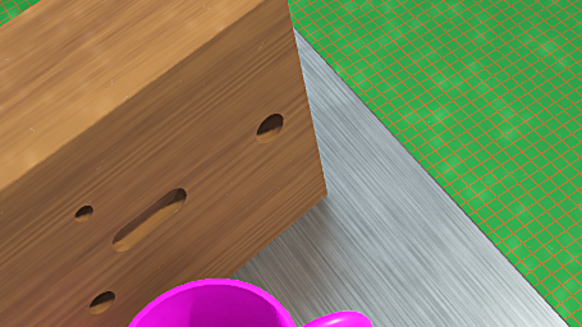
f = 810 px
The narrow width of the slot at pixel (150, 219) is 17 mm.
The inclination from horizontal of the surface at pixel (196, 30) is 0°.
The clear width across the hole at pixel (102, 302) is 15 mm.
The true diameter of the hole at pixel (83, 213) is 9 mm.
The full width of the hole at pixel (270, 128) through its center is 18 mm.
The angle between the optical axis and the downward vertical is 36°.
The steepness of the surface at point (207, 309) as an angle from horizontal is 90°.
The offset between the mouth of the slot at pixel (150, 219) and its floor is 7 mm.
